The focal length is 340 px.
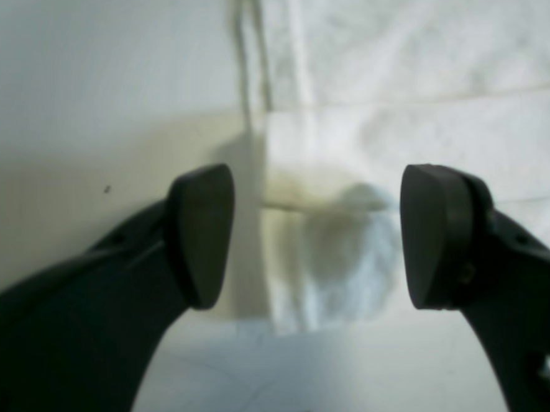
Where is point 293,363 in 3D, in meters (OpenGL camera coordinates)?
(0.008, -0.064, -0.136)

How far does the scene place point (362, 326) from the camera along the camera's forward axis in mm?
133

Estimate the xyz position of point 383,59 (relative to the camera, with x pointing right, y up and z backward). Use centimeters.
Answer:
(4.9, 6.7, -14.8)

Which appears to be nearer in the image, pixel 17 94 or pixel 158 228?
pixel 158 228

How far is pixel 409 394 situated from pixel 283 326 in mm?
57

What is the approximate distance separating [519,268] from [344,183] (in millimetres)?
85

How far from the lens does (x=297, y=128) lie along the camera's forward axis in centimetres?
14.9

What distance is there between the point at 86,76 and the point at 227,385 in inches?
5.96

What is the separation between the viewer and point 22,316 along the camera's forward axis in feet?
0.192

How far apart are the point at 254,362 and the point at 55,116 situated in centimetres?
14.2

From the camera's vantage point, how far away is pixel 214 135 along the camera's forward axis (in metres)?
0.155

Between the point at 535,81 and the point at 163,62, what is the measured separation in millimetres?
170

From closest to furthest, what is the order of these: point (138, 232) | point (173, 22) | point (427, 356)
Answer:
1. point (138, 232)
2. point (427, 356)
3. point (173, 22)

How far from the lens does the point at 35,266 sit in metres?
0.160

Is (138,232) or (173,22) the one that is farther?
(173,22)

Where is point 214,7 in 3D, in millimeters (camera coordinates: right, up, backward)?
(-27, 94, -165)

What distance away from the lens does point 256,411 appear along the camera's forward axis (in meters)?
0.135

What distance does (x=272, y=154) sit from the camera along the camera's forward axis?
0.490ft

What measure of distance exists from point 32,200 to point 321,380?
0.147 m

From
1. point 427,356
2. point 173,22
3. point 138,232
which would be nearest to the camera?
point 138,232

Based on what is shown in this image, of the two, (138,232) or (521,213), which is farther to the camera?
(521,213)

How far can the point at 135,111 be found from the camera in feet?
0.537

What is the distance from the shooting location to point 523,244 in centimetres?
6.7
